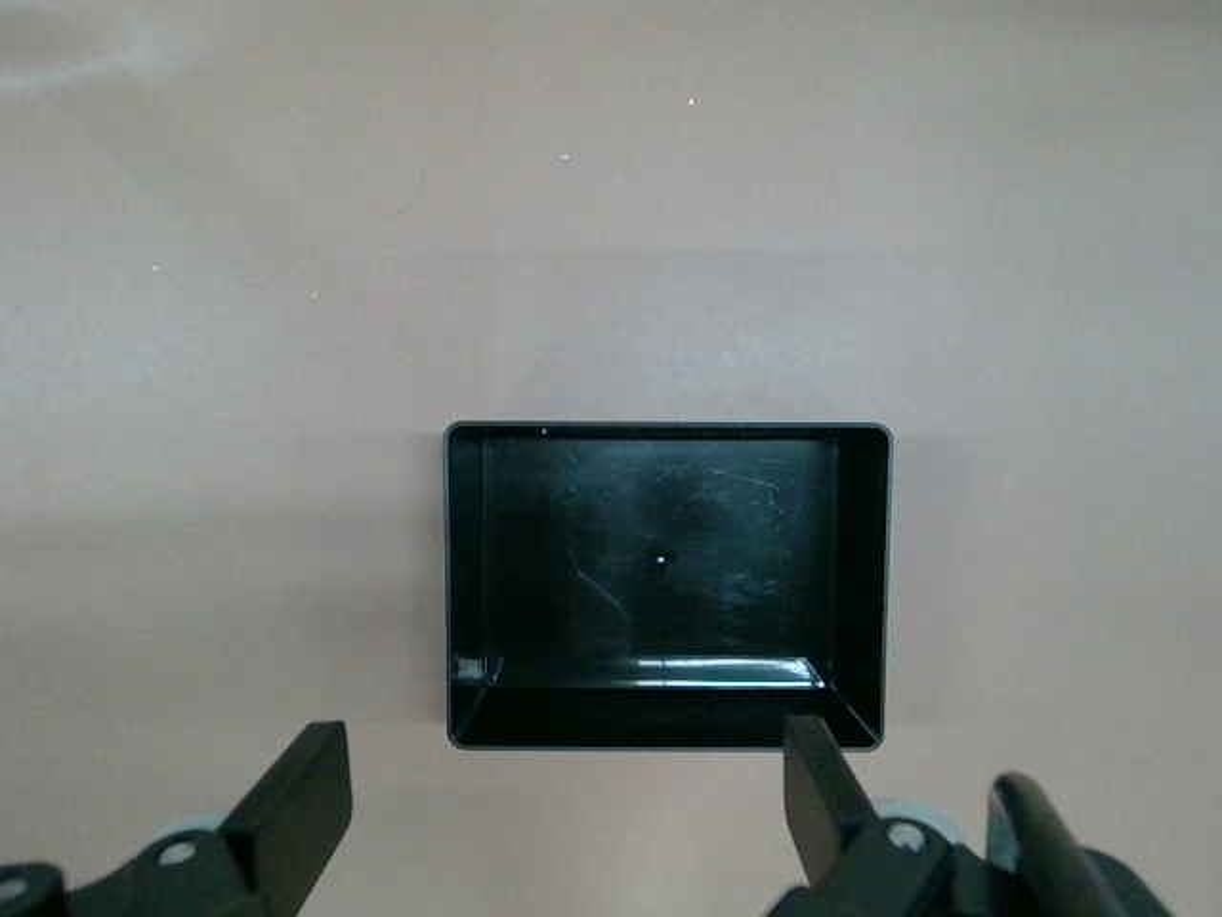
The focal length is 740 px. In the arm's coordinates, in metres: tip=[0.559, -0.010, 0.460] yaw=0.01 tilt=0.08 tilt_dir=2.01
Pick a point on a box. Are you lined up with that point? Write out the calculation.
Box: pixel (669, 432)
Spot straight below the gripper: (615, 505)
Error right in the picture ~ 0.045 m
Error up in the picture ~ 0.062 m
Picture right, in the arm's axes = (cos(yaw), sin(yaw)) = (cos(0.01), sin(0.01)) = (1.000, 0.010)
Picture up, in the arm's axes = (-sin(yaw), cos(yaw)) = (-0.010, 1.000)
Move = error right * picture right + error up * picture up = 0.045 * (1.000, 0.010) + 0.062 * (-0.010, 1.000) = (0.044, 0.062) m
Goal = tip + move = (0.559, -0.010) + (0.044, 0.062) = (0.603, 0.052) m
Length of the move = sqrt(0.044**2 + 0.062**2) = 0.076 m
Lined up (within 0.02 m)? 0.076 >= 0.02, so no
